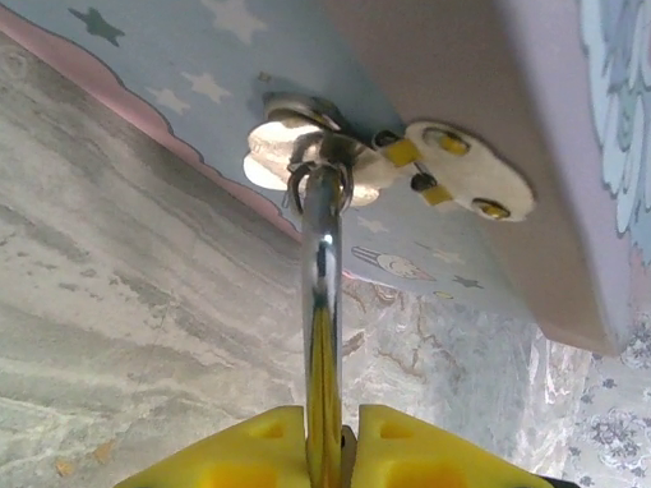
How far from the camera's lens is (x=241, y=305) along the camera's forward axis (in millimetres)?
120

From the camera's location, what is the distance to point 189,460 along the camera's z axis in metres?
0.069

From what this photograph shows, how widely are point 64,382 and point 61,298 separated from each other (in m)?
0.016

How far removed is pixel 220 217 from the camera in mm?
111

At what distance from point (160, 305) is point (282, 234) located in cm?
3.7

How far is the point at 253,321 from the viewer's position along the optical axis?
0.124m

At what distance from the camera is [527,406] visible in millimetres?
353

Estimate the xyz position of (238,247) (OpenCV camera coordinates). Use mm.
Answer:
(-20, 1, 116)

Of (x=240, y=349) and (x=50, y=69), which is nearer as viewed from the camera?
(x=50, y=69)

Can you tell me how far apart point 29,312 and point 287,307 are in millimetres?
65

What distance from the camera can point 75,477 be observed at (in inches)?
3.69

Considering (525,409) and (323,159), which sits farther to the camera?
(525,409)

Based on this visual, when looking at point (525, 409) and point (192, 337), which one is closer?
point (192, 337)

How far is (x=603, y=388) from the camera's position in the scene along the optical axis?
1.906 feet

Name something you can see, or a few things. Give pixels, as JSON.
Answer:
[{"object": "pastel tin box", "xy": [416, 55]}]

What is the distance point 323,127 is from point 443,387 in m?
0.189

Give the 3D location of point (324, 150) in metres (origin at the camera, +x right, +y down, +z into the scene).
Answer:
(0.000, -0.013, 0.067)

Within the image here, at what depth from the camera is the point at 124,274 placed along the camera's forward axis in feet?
0.311
